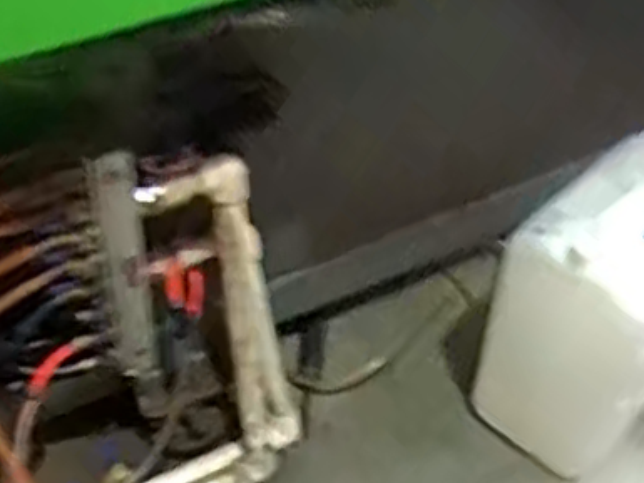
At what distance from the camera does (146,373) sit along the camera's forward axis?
4.677 ft

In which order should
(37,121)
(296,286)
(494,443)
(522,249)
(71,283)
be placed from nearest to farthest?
(37,121), (71,283), (522,249), (494,443), (296,286)

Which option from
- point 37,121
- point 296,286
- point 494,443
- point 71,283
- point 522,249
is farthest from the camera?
point 296,286

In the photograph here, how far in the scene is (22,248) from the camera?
1.12 metres

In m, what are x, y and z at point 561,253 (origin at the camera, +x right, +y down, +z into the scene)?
(0.298, 0.015, 1.291)

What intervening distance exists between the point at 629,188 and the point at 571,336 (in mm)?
201

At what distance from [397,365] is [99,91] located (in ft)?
2.54

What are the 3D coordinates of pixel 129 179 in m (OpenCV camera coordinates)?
(-0.206, -0.066, 1.118)

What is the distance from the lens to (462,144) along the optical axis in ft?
5.57

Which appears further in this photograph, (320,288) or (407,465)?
(320,288)

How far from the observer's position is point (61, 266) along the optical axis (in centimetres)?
116.0

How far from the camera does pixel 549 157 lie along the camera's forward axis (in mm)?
1688

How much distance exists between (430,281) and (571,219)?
0.41 m

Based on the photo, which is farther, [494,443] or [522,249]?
[494,443]

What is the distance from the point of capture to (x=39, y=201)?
3.550ft

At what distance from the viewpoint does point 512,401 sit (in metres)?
1.40

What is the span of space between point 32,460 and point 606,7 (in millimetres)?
1110

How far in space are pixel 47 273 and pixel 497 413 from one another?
639 millimetres

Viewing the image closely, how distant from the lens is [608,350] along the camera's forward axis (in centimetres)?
130.8

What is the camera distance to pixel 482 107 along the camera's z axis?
1.68 m

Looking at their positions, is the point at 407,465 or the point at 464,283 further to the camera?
the point at 464,283

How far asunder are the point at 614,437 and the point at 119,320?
0.73 m

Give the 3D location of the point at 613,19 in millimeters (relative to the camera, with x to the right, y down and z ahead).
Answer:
(461, -352, 1635)
